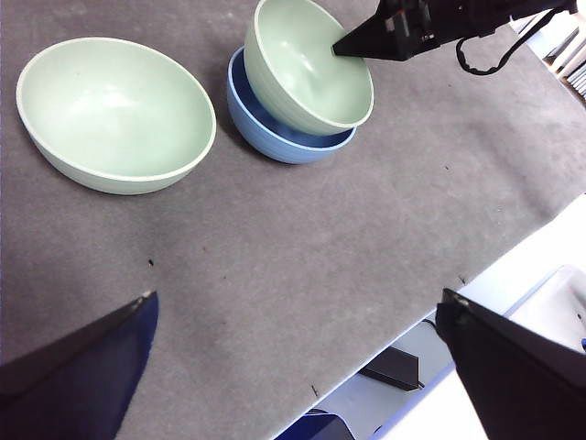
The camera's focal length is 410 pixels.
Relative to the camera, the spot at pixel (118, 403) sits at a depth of 4.2in.
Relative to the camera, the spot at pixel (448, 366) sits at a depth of 16.8in.
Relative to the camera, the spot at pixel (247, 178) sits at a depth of 15.9in.
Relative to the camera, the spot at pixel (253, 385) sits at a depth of 12.1in.
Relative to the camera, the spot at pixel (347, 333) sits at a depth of 14.3in.
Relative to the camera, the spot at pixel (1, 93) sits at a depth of 13.4in.
